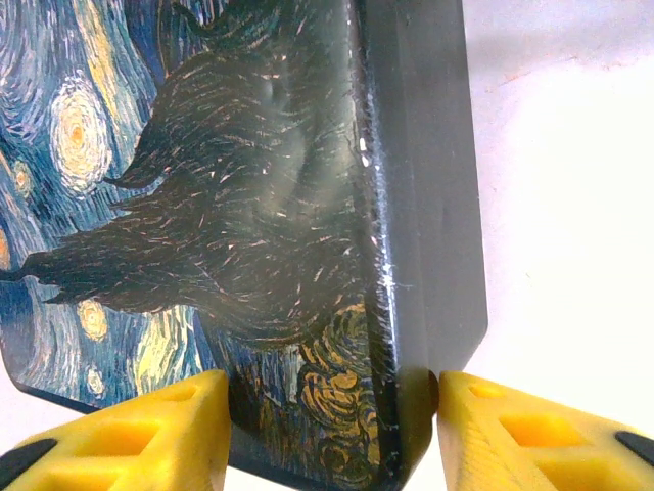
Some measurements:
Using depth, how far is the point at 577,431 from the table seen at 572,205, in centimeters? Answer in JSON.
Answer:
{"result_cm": 8.0}
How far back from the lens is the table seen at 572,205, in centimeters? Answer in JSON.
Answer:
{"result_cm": 12.3}
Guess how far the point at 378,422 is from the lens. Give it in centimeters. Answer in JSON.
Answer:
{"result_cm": 7.4}
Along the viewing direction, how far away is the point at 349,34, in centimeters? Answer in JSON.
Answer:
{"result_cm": 6.6}
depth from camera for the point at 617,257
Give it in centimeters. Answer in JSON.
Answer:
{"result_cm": 11.8}
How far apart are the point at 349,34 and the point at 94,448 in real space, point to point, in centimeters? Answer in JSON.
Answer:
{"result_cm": 7.9}
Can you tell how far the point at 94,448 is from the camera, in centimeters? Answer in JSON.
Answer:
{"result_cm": 6.4}
